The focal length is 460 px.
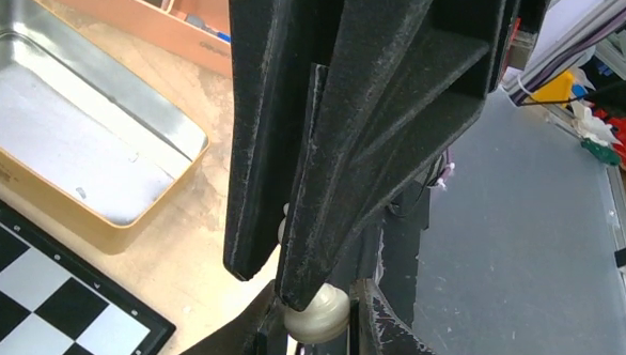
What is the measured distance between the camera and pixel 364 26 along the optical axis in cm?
8.6

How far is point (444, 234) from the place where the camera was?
53.2cm

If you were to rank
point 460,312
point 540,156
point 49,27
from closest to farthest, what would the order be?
point 49,27
point 460,312
point 540,156

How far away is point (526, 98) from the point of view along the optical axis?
80.0 centimetres

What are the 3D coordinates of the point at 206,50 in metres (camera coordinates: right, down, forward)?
(-0.105, -0.125, 0.479)

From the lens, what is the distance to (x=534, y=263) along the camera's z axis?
1.934 feet

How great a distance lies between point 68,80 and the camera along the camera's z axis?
16.20 inches

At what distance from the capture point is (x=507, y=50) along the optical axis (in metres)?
0.125

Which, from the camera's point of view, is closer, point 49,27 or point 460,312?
point 49,27

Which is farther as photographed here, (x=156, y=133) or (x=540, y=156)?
(x=540, y=156)

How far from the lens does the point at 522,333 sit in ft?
1.684

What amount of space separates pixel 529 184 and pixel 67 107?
0.606 metres

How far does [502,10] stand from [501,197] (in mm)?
572

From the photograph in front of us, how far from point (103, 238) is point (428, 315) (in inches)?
12.27

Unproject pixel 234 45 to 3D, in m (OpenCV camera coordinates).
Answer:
(-0.016, -0.027, 0.099)

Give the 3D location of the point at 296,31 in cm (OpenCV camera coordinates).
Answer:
(-0.3, -2.9, 9.6)

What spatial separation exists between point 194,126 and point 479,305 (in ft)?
1.176

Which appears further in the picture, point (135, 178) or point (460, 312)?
point (460, 312)

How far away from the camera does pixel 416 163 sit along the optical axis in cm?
12.2

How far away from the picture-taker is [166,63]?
476 mm

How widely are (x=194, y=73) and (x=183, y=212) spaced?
0.161 m

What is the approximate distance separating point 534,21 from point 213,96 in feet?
1.300

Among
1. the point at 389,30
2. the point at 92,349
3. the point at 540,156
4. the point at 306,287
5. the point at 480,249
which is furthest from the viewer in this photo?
the point at 540,156
